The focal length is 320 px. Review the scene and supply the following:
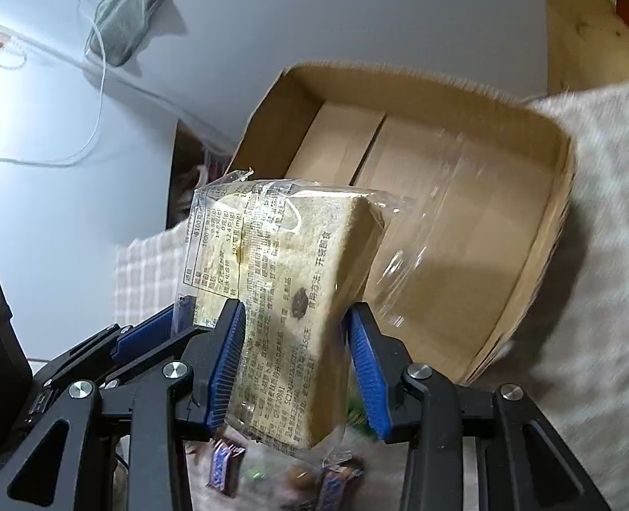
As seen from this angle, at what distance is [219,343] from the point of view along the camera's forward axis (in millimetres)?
89

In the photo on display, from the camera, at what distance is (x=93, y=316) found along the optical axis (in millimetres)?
482

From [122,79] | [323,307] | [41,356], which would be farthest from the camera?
[122,79]

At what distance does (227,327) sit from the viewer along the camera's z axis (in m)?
0.097

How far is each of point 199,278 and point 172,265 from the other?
0.309 metres

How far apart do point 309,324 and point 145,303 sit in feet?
1.364

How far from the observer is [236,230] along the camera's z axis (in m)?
0.122

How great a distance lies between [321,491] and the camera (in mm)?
220

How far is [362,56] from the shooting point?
612mm

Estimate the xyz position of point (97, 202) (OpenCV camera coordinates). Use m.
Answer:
(-0.429, -0.097, 0.527)

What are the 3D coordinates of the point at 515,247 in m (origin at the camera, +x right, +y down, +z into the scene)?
(0.142, -0.003, 0.195)

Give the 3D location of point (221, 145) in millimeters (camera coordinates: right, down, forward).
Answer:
(-274, -327, 888)

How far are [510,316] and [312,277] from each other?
137 millimetres

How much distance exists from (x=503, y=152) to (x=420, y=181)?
7.3 cm

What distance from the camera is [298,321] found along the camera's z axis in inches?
4.30

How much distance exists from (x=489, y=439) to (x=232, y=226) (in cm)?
11.4

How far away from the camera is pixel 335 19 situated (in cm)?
50.7

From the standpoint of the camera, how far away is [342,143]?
0.288 m

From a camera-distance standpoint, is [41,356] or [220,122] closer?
[41,356]

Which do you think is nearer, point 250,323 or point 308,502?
point 250,323

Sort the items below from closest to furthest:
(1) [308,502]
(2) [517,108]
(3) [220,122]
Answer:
(2) [517,108] → (1) [308,502] → (3) [220,122]

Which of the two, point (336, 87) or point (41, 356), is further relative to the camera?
point (41, 356)

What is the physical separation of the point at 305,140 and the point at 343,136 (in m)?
0.046
